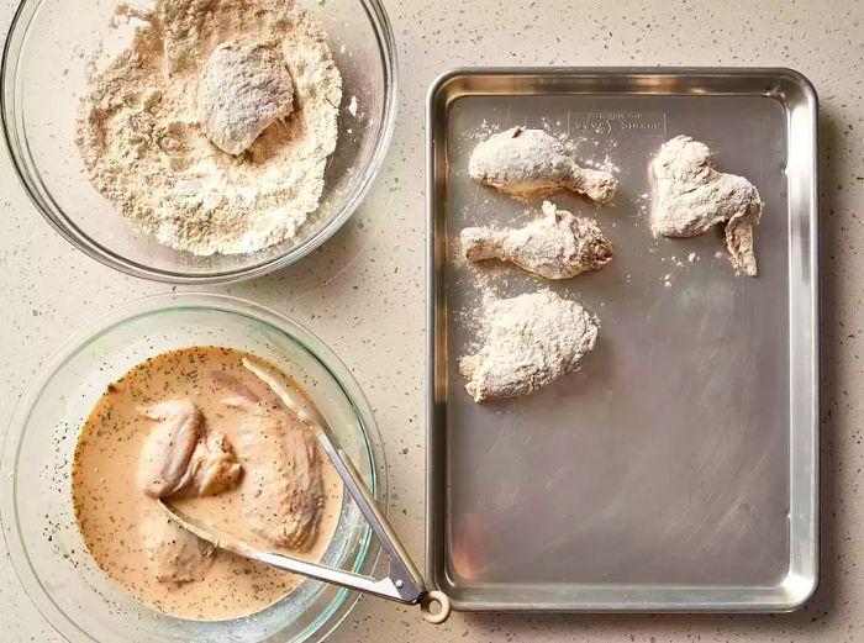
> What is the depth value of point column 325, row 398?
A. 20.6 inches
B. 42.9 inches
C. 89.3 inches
B
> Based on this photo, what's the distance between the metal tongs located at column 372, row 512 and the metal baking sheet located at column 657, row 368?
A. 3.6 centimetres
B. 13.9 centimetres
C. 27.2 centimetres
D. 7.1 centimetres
C
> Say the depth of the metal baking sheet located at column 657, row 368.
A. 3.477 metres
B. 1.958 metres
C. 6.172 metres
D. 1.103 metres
D
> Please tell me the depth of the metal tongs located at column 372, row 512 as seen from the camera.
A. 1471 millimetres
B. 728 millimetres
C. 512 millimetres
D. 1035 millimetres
D
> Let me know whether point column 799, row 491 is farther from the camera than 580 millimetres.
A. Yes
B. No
A
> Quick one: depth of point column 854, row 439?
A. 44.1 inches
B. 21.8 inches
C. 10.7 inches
A
